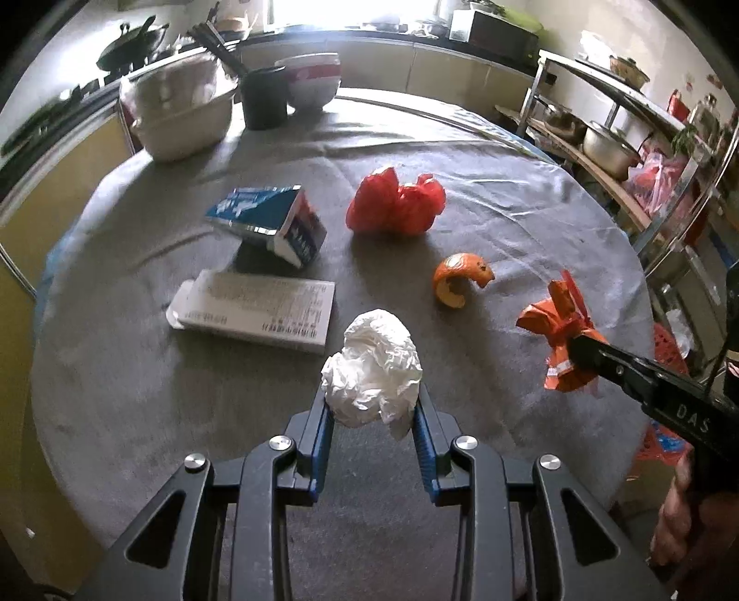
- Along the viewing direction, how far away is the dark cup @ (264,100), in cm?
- About 32.5cm.
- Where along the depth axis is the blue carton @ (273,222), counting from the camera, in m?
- About 0.163m.
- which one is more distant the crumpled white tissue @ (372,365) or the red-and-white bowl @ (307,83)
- The red-and-white bowl.
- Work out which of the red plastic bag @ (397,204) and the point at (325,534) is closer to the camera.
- The point at (325,534).
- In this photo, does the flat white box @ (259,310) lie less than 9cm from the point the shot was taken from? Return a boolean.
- False
